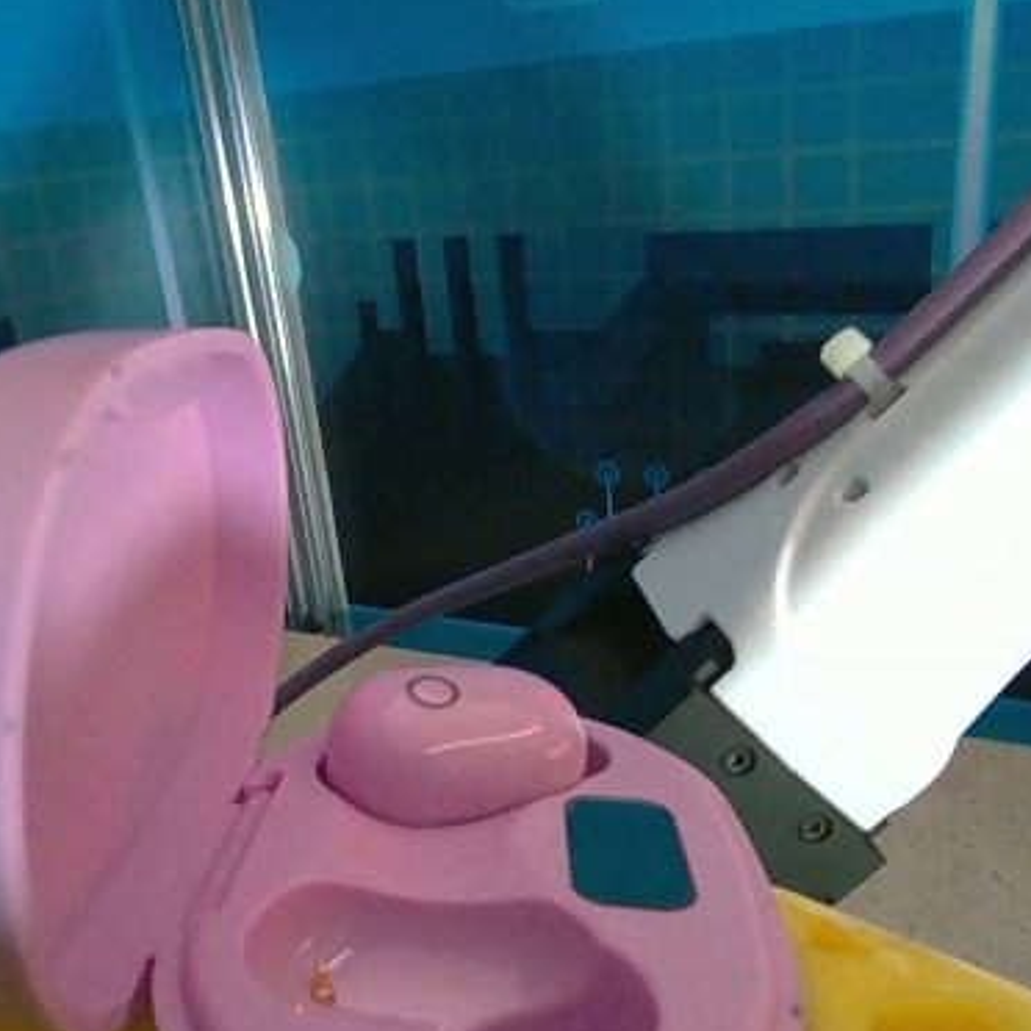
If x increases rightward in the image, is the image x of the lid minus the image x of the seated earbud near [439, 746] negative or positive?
Negative
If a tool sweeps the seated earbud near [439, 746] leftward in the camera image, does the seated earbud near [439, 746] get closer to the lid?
Yes
